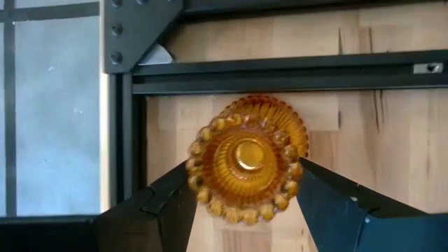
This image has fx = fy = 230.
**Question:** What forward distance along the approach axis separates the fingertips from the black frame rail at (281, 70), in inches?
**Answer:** 2 in.

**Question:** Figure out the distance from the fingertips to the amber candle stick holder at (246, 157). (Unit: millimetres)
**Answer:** 19 mm.

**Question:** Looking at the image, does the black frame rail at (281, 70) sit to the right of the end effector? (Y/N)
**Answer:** Y.

